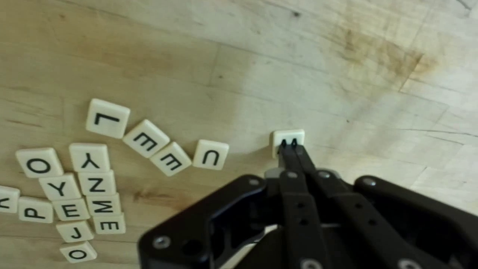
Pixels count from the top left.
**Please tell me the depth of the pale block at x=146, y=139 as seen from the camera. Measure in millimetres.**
153 millimetres.

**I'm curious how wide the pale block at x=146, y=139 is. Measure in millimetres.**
Looks like 18 millimetres.

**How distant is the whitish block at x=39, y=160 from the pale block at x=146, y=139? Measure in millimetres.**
approx 60 millimetres

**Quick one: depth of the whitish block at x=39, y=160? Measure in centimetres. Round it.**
15 centimetres or so.

